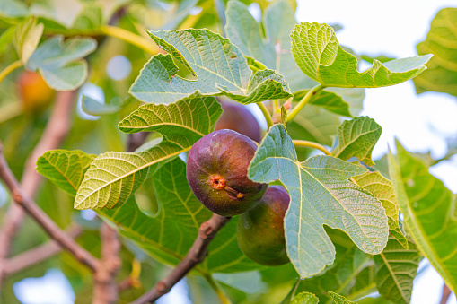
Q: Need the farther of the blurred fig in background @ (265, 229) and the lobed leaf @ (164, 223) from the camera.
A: lobed leaf
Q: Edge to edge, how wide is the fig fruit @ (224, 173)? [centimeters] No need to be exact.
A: 4
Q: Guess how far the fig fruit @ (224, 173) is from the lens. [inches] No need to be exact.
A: 14
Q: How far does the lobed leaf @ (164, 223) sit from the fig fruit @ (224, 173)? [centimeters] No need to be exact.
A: 14
